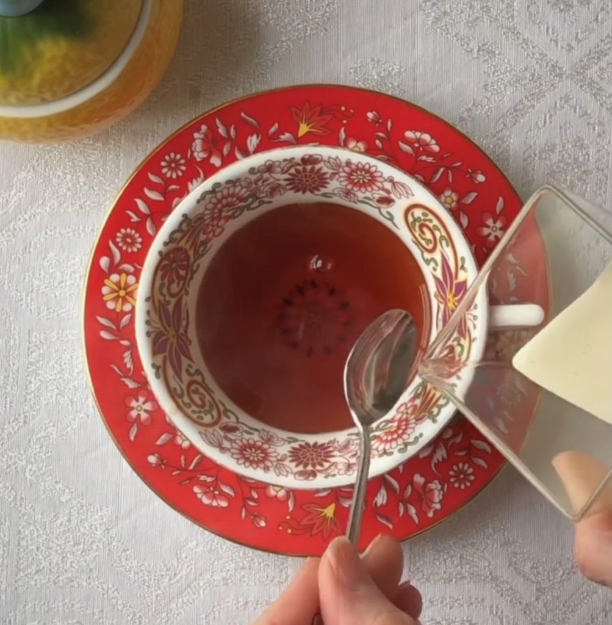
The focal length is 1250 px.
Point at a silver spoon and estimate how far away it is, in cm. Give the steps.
Location: (376, 388)
Edges: (346, 536), (393, 309)
Span in the image = √((393 − 346)² + (536 − 309)²) = 232 px
Real span ≈ 6.6 cm
Depth = focal length × real span ÷ span in the image = 1250 × 6.6 ÷ 232 = 35.6 cm
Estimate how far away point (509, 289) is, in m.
0.329
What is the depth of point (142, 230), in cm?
34.7
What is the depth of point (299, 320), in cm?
37.3
